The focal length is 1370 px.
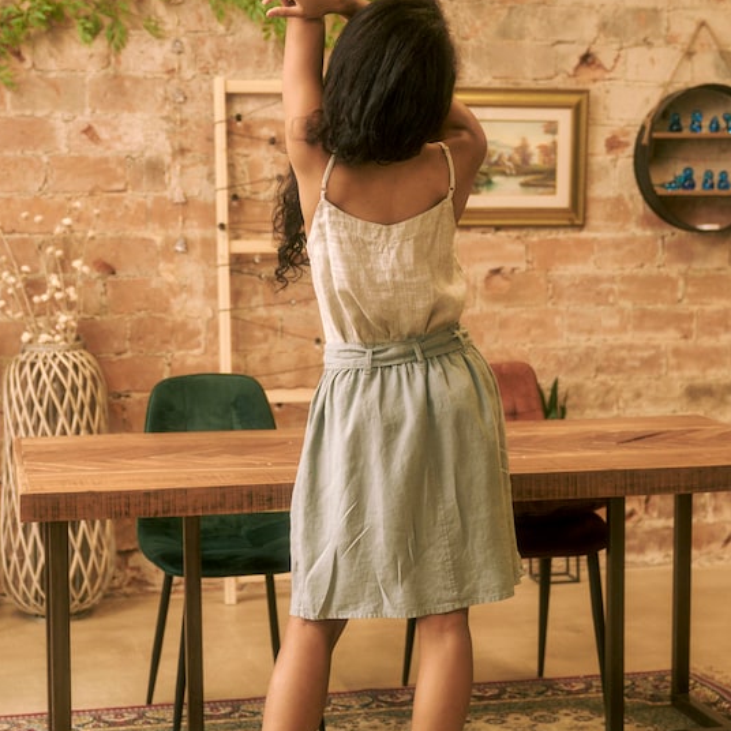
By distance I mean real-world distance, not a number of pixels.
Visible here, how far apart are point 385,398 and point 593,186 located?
2949mm

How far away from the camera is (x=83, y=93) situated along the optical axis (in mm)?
4784

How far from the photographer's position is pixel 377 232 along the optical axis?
7.95 feet

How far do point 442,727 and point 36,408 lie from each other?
2.42 meters

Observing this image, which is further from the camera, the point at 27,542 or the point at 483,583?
the point at 27,542

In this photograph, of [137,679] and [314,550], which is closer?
[314,550]

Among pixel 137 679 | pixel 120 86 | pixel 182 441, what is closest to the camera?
pixel 182 441

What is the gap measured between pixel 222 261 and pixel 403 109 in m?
2.57

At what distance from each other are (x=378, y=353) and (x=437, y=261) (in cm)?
20

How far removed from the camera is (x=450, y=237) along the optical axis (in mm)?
2500

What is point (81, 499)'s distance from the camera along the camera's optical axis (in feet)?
8.64

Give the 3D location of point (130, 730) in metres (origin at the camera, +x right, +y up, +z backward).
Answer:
(-0.60, -0.93, -3.52)

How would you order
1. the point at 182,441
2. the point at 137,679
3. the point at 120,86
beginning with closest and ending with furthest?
the point at 182,441 → the point at 137,679 → the point at 120,86

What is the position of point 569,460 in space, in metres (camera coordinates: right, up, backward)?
(0.45, -0.21, -3.02)

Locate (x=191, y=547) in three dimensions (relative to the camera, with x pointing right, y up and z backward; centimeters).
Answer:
(-38, -40, -303)

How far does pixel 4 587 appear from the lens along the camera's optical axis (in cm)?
474

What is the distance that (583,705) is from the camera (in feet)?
12.2

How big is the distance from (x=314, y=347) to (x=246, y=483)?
93.0 inches

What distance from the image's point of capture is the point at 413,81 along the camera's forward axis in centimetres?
234

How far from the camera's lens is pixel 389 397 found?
2.49 metres

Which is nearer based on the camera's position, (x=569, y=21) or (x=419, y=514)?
(x=419, y=514)

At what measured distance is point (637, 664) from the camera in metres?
4.10

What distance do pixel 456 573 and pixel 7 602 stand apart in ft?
9.07
